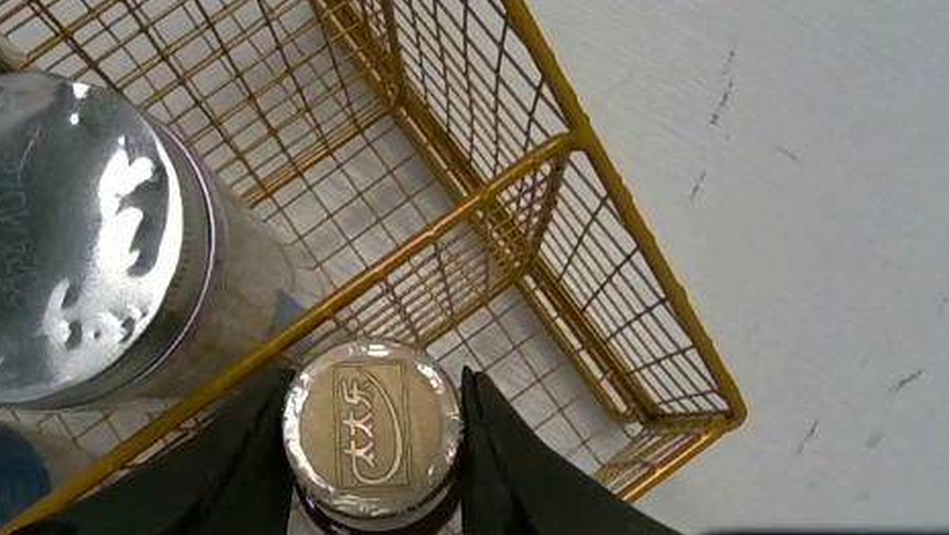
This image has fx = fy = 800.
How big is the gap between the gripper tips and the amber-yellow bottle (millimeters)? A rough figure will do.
Close to 29 millimeters.
